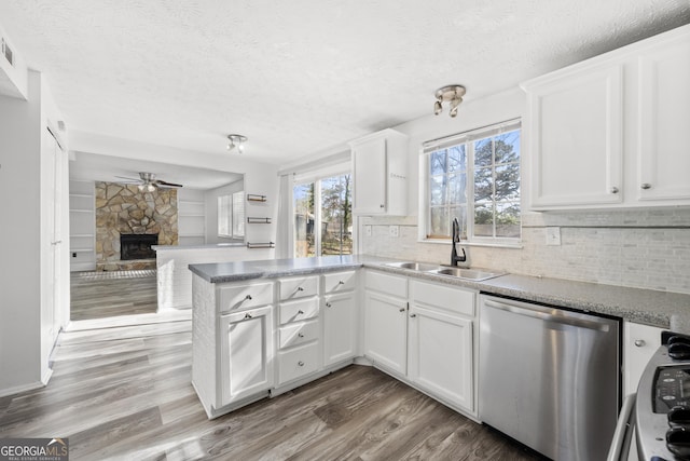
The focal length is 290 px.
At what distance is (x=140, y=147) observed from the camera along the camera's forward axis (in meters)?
3.81

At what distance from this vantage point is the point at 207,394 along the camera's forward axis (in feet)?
6.37

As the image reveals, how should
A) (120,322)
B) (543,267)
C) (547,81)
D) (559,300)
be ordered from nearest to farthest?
1. (559,300)
2. (547,81)
3. (543,267)
4. (120,322)

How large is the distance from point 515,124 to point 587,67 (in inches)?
24.8

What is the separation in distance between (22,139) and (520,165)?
11.9ft

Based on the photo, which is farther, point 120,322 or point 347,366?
point 120,322

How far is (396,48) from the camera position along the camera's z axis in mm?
1767

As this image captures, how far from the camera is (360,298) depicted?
8.52 feet

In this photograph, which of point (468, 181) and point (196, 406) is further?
point (468, 181)

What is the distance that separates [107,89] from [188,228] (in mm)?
6845

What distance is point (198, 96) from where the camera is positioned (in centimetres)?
246

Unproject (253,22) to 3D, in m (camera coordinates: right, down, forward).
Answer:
(-0.48, -1.10, 1.55)

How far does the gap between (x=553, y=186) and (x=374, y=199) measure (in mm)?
1522

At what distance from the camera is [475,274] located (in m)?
2.26

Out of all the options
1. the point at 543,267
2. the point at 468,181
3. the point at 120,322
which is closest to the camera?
the point at 543,267

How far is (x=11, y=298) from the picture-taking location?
82.3 inches

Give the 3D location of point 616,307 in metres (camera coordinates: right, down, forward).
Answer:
(1.20, 0.34, 1.29)

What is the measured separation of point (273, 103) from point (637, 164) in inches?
98.4

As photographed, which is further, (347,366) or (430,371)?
(347,366)

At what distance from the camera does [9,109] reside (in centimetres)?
206

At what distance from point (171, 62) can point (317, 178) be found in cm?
274

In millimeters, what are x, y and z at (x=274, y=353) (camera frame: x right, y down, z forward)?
(-504, 877, 2092)

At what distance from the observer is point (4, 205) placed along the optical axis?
2.06 meters
